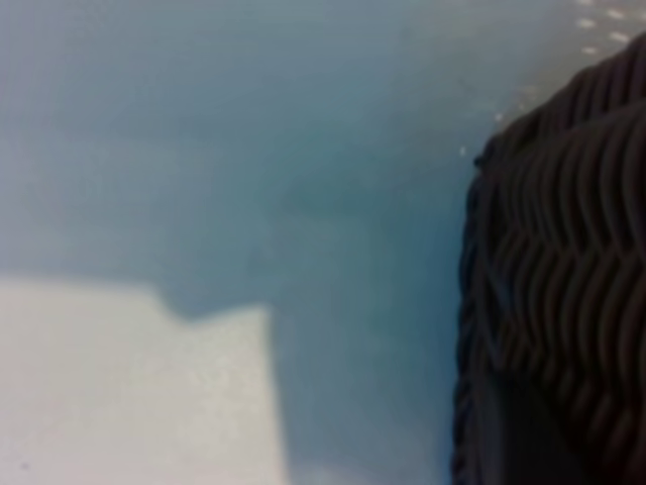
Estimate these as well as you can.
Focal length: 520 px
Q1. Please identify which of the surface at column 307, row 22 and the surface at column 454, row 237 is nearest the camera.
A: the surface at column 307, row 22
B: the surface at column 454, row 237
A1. A

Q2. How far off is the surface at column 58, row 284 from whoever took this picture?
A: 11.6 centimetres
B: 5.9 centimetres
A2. A

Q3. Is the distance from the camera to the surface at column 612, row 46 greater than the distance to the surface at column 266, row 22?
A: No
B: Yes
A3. B

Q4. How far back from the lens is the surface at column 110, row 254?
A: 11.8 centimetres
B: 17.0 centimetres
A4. A

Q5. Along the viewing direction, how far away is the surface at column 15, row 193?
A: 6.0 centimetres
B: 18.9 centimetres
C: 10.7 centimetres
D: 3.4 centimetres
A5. C

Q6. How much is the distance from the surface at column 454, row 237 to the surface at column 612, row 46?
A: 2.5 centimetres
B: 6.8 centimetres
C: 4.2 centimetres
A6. B

